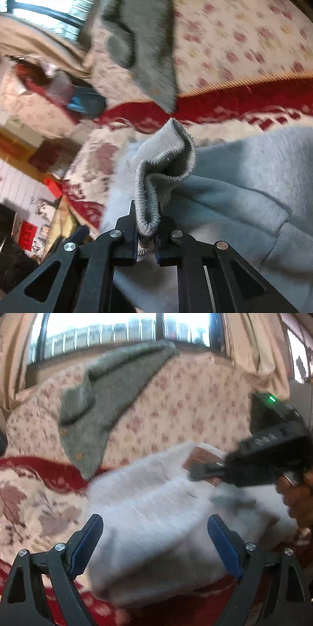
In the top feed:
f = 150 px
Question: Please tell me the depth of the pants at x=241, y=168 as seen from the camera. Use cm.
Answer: 16.6cm

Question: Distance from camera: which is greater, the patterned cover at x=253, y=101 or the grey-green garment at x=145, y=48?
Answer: the grey-green garment

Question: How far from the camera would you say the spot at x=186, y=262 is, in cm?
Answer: 5.7cm

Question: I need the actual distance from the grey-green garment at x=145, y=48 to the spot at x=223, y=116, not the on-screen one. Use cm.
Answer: 28.7cm

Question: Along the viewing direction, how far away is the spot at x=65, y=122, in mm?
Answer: 1260mm

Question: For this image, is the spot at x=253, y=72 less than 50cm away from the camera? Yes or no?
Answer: yes

